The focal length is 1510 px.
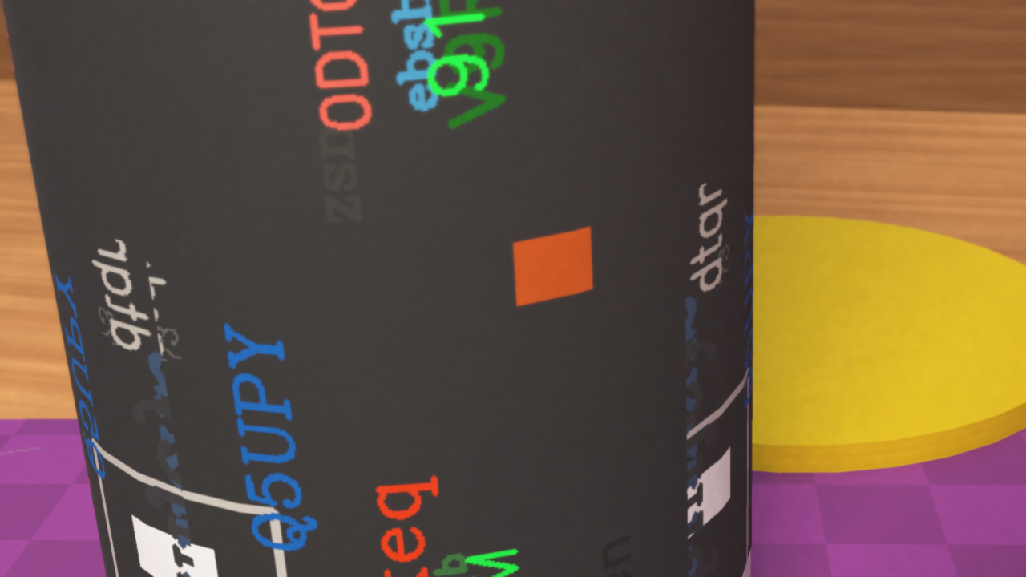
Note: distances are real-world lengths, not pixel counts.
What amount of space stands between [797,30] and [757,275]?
18.4 cm

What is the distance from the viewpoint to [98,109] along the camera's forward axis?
0.378 feet

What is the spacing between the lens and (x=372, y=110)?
0.11 m

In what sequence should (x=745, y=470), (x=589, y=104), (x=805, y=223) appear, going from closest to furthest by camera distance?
(x=589, y=104) → (x=745, y=470) → (x=805, y=223)

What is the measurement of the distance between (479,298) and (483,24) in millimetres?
21

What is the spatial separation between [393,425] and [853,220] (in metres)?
0.17

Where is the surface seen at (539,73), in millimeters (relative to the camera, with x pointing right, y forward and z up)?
(2, 110, 16)

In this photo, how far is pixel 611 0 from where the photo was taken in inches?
4.38

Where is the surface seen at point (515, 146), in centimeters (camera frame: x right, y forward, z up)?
(0.0, 11.1, 1.0)

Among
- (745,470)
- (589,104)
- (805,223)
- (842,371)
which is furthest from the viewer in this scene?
(805,223)

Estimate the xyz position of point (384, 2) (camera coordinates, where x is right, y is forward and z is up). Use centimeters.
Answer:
(-0.9, 10.5, 2.0)

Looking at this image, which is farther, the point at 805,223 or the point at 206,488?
the point at 805,223

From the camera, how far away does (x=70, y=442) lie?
215mm

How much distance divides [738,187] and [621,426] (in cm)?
2.4

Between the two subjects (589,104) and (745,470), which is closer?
(589,104)

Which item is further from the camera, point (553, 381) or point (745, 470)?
point (745, 470)

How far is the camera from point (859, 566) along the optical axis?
175mm

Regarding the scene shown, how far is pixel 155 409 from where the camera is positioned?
12.4 centimetres

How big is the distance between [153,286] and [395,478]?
0.080 ft

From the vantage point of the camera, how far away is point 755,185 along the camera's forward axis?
304 mm

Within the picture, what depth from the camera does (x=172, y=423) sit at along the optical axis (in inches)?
4.86

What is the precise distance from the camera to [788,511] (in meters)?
0.19
